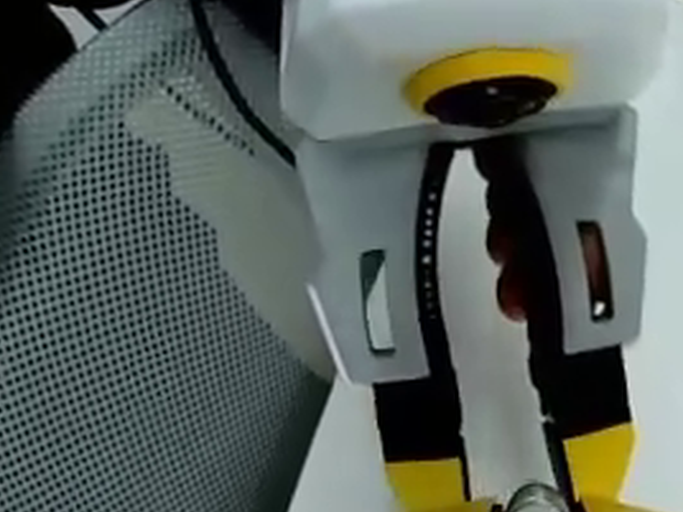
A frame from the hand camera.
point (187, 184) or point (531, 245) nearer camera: point (531, 245)
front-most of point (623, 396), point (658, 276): point (623, 396)
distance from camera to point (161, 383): 23 centimetres
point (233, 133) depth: 24 centimetres
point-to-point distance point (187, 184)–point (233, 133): 3 centimetres
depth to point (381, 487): 23 centimetres
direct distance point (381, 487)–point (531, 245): 15 centimetres
